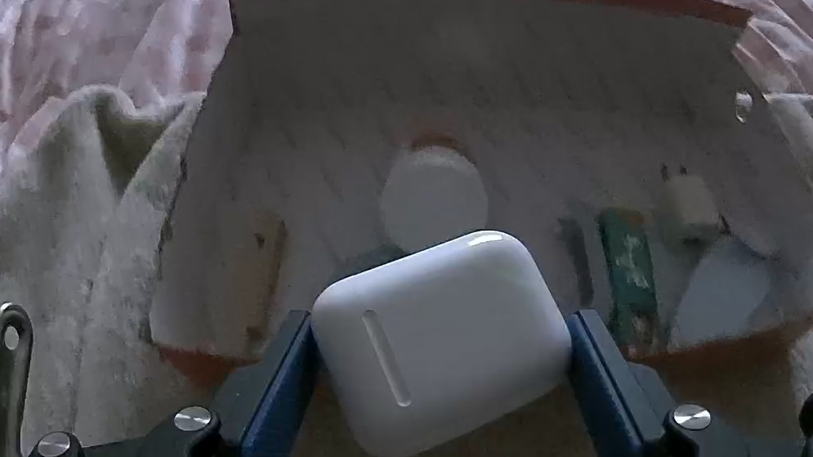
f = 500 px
(1) From the camera's view, is the claim 'the white round lid is not left of the green packet at column 624, row 274' mistaken?
Solution: yes
(2) If the photo were rotated 90 degrees counterclockwise, would the white round lid appear below or above the green packet at column 624, row 274?
Solution: below
(3) Using screen coordinates where y increases downward, is the dy needed to move a cursor from the green packet at column 624, row 274 to the white round lid negative or positive?
Solution: negative
